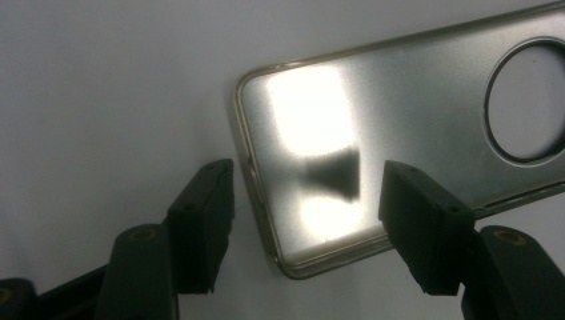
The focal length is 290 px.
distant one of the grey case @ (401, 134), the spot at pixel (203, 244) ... the grey case @ (401, 134)
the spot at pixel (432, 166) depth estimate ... 13.2 cm
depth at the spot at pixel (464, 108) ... 13.0 cm
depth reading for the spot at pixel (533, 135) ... 14.0 cm
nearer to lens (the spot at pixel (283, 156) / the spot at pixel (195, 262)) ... the spot at pixel (195, 262)
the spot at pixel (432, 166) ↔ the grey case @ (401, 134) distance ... 2.2 cm
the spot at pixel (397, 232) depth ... 8.5 cm
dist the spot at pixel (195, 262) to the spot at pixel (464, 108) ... 13.0 cm
